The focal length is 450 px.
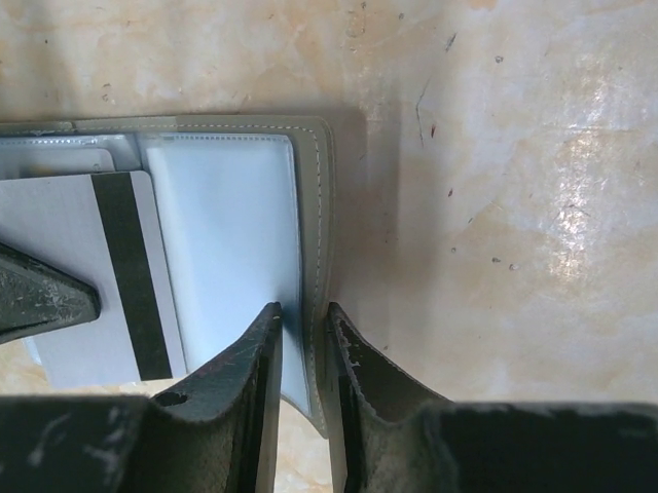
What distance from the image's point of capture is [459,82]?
122 mm

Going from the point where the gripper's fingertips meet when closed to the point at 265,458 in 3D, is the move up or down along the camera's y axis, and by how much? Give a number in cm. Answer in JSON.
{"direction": "down", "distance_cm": 2.6}

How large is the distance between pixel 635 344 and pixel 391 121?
9.8 centimetres

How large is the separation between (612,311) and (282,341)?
0.10 meters

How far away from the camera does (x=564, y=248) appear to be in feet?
0.42

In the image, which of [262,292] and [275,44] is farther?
[262,292]

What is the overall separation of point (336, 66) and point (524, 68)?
1.98 inches

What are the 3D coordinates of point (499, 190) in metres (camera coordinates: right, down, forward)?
(0.049, -0.016, 0.129)

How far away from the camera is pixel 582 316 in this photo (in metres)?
0.14

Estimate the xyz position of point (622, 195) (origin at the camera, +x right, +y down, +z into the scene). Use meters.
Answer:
(0.079, -0.014, 0.121)

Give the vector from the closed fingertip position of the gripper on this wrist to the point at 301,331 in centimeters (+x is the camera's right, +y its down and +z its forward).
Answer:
(-0.1, 0.7, 0.0)

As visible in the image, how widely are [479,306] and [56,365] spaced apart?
0.542ft

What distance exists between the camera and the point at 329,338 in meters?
0.14

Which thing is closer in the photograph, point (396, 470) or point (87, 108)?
point (396, 470)

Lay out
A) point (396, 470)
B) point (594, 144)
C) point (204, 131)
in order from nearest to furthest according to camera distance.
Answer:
point (396, 470) < point (594, 144) < point (204, 131)

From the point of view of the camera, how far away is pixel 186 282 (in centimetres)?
16.3

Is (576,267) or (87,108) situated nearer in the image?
(576,267)

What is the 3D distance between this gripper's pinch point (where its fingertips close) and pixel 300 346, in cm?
1.3

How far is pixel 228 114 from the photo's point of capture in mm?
141

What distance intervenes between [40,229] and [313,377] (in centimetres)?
11.1

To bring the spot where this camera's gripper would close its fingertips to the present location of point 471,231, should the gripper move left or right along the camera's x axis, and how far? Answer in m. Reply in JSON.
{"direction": "right", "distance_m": 0.051}

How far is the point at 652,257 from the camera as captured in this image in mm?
124

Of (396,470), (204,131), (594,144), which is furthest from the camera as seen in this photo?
(204,131)

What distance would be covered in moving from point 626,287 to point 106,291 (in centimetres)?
17.2

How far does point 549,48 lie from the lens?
11.4 cm

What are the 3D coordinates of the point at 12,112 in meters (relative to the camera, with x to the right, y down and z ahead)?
(-0.120, -0.051, 0.164)

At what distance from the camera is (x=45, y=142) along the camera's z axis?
149 millimetres
